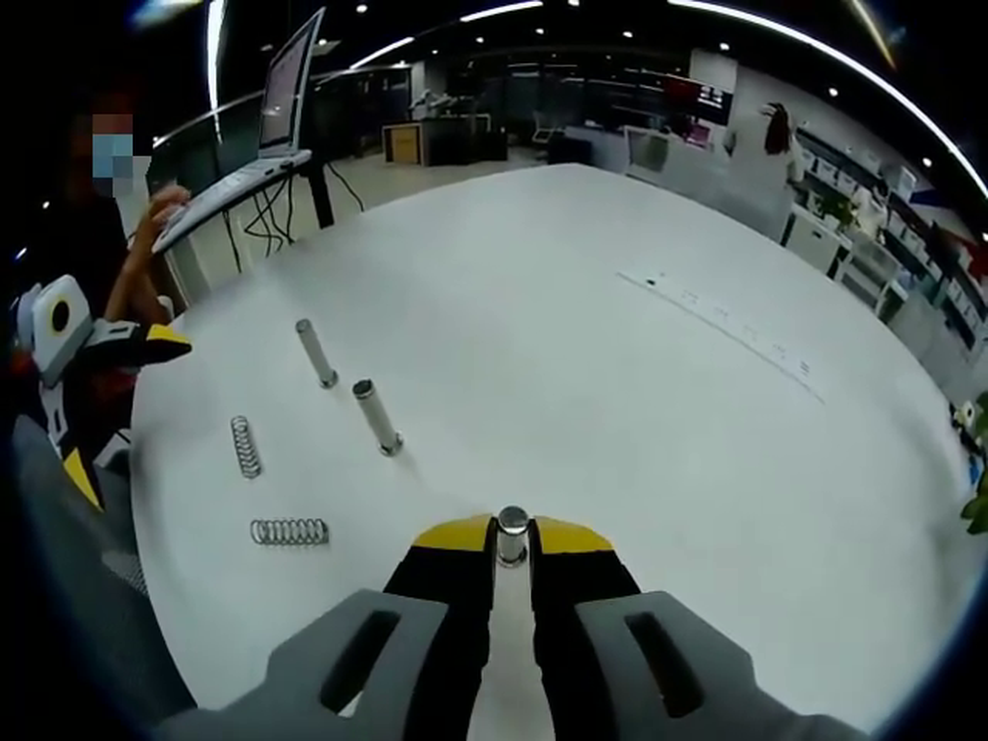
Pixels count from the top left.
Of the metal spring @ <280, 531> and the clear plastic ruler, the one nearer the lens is the metal spring.
